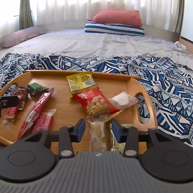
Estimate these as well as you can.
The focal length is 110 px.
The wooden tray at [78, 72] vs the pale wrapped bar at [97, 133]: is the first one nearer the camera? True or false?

False.

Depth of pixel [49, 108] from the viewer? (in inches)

It's roughly 8.8 in from the lens.

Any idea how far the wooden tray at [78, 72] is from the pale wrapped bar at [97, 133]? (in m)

About 0.206 m apart.

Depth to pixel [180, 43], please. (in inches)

It's about 32.6 in away.

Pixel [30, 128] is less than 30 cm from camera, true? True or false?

True.

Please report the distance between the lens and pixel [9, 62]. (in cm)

It's roughly 46.7 cm from the lens.

